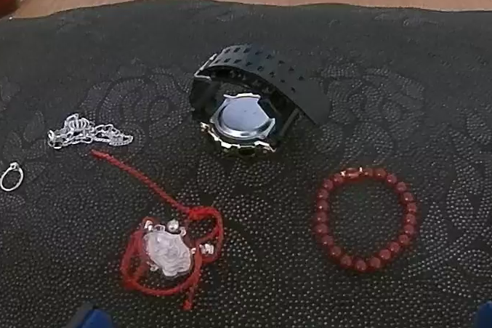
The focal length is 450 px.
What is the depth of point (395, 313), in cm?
21.9
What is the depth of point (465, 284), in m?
0.229
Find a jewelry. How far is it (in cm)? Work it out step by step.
Pixel: (392, 249)
Opposite edges: (313, 217), (416, 221)
Apparent size = sqrt((416 - 313)^2 + (221 - 217)^2) = 103 px
Real size: about 5.9 cm
Distance from the camera = focal length * real size / apparent size = 450 * 5.9 / 103 = 25.8 cm
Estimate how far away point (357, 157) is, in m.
0.280
